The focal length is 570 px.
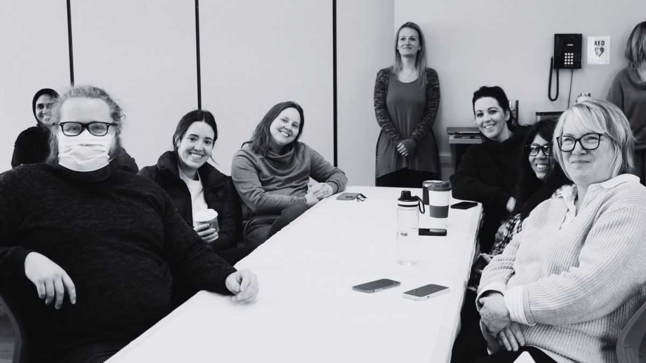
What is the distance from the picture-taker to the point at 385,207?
2689 mm

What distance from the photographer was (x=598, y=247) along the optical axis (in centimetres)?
135

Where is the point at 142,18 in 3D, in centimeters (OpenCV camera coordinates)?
(-161, -146, 509)

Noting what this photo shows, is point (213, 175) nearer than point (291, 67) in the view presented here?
Yes

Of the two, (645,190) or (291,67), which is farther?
(291,67)

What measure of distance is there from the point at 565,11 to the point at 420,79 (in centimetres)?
110

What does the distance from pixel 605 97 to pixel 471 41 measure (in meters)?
1.00

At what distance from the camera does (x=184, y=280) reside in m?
1.66

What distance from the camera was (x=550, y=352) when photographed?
4.49 ft

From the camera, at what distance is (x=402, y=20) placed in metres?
4.19

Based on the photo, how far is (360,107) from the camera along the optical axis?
481 centimetres

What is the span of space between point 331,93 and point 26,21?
2.90m

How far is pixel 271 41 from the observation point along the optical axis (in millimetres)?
4926

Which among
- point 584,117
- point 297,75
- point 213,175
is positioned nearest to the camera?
point 584,117

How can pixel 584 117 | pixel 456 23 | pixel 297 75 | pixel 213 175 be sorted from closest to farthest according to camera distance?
pixel 584 117, pixel 213 175, pixel 456 23, pixel 297 75

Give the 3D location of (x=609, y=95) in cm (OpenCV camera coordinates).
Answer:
(194, -58, 386)

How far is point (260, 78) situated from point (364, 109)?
968 mm

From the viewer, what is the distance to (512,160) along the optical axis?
2.93 m

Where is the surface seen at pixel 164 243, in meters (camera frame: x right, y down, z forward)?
(-0.47, 0.19, 1.70)

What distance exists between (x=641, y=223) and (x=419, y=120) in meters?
2.77

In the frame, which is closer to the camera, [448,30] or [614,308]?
[614,308]

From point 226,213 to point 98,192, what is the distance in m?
1.21

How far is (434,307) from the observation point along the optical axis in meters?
1.36
